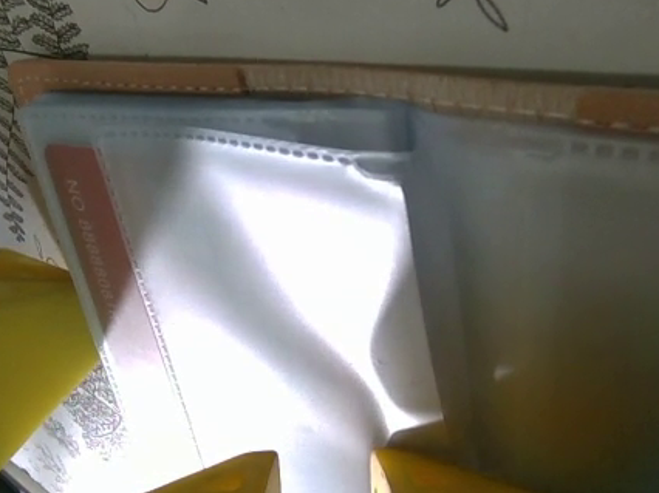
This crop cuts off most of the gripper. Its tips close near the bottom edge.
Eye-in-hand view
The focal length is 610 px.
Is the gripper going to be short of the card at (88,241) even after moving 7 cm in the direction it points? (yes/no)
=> No
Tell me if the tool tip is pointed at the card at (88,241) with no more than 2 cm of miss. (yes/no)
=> No
